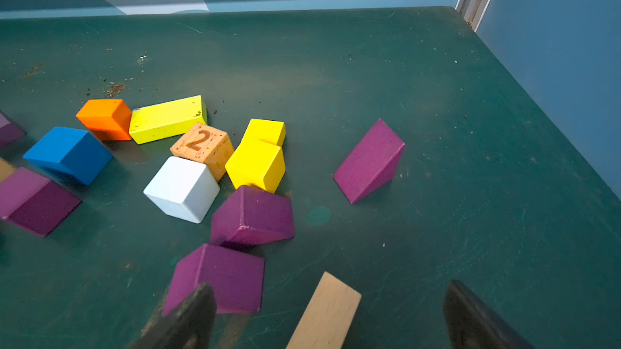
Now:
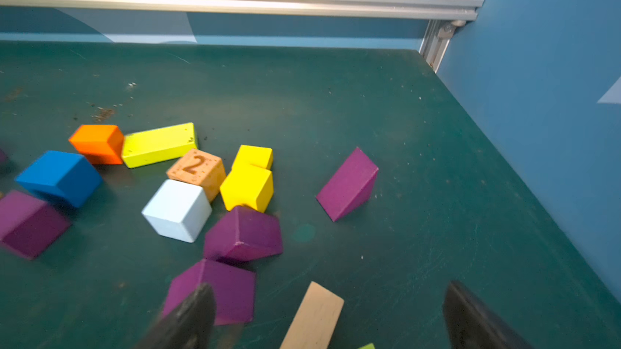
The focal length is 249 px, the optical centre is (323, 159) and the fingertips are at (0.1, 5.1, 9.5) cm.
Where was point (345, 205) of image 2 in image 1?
[365, 186]
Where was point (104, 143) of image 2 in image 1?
[109, 118]
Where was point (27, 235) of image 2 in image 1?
[35, 213]
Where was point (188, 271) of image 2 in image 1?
[192, 255]
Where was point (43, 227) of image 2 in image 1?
[50, 204]
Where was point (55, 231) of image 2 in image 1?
[66, 208]
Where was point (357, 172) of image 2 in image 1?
[379, 147]
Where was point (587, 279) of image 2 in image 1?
out of view
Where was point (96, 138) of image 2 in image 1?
[101, 113]
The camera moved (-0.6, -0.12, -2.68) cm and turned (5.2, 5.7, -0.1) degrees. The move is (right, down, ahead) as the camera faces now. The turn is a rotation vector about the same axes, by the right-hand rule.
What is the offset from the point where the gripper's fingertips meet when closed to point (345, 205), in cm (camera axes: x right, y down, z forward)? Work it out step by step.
Same point in image 1: (365, 186)
Lens distortion: small
Without the rotation = (365, 186) rotated by (-5.2, -5.7, 0.1) degrees = (340, 209)
Shift in x = 340 - 345 = -5 px, too small to triangulate
Depth by eye ~ 21.4 cm
Right of the camera ~ 1.9 cm
Down from the camera ~ 3.7 cm
Offset = (right, down, depth) - fingertips = (1.9, 3.7, 21.4) - (0.1, 5.1, 9.5) = (1.8, -1.4, 11.9) cm
Is that point where the fingertips would close? no
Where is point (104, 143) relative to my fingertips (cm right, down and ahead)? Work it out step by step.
Same point in image 1: (109, 118)
Lens distortion: small
Without the rotation = (109, 118) rotated by (-5.2, -5.7, 0.1) degrees = (65, 138)
Shift in x = 65 - 104 = -39 px
Pixels from centre = 65 - 323 = -258 px
Depth = (focal length * move right - pixels from centre * move ahead) / shift = (249 * (-0.6) - (-258) * (-2.68)) / (-39) = (-149.4 - 691.44) / (-39) = -840.84 / (-39) = 21.6 cm
Right of the camera ~ -19.1 cm
Down from the camera ~ -1.2 cm
Offset = (right, down, depth) - fingertips = (-19.1, -1.2, 21.6) - (0.1, 5.1, 9.5) = (-19.2, -6.3, 12.1) cm
Is that point where the fingertips would close? no
